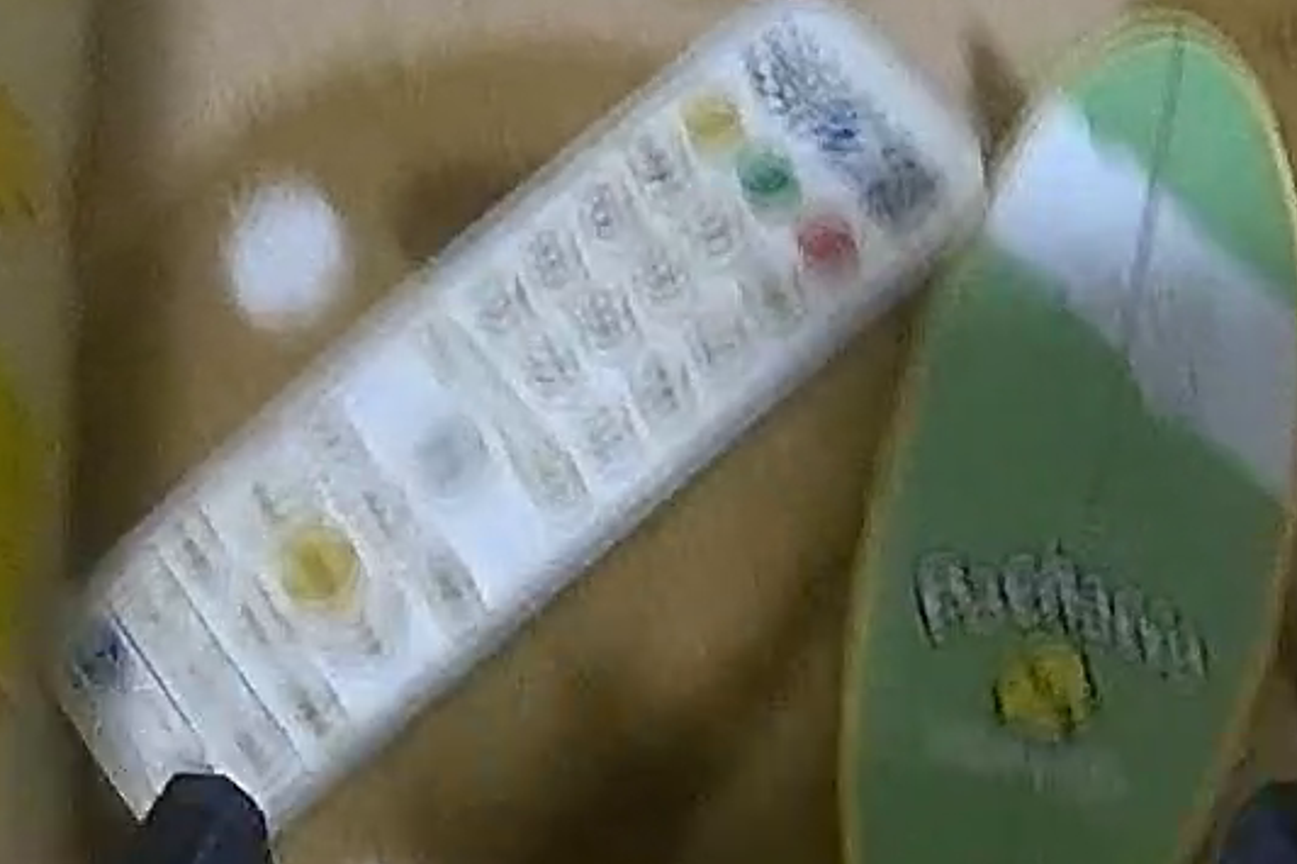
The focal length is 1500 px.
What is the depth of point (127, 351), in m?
0.219
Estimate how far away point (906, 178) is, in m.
0.196
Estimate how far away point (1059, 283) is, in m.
0.201
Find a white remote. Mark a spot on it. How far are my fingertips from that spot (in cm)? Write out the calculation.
Where the fingertips would meet: pixel (751, 816), depth ≈ 12.9 cm
White remote: pixel (521, 405), depth ≈ 19.4 cm
Ahead = object depth - fingertip depth = 19.4 - 12.9 = 6.5 cm
Right of the fingertips ≈ -2.9 cm
Down from the fingertips ≈ -3.6 cm
Straight-line distance = √(ahead² + right² + down²) = √(6.5² + (-2.9)² + (-3.6)²) = 8.0 cm
